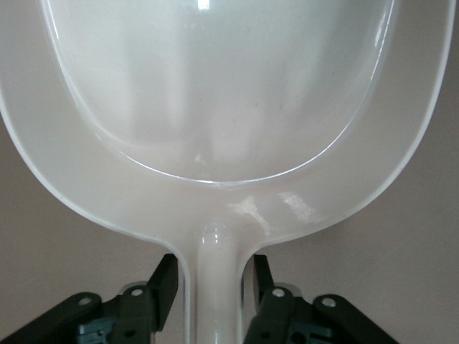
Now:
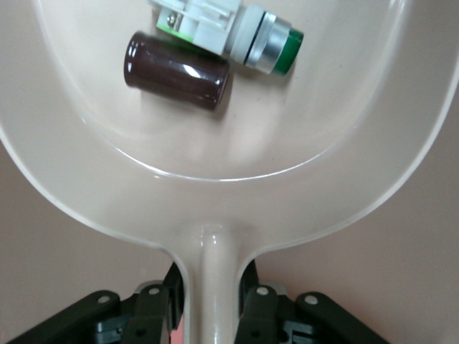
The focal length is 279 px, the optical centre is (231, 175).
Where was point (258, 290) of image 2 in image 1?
on the gripper
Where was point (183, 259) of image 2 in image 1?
moved
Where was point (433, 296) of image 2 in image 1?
out of view
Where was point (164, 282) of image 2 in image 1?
on the gripper
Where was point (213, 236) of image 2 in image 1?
moved
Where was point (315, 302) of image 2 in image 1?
on the gripper
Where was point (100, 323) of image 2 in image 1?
on the gripper
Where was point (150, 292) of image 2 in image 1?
on the gripper
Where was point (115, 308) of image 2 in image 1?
on the gripper
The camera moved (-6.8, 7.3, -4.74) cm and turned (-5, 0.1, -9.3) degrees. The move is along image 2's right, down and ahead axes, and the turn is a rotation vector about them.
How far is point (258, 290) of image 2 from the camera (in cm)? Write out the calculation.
Match in image 1: it moves with the camera, so can't triangulate
Depth by eye ≈ 11.7 cm
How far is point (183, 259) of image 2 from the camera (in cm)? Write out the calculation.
Match in image 1: it moved, so can't triangulate
Depth by eye ≈ 14.0 cm
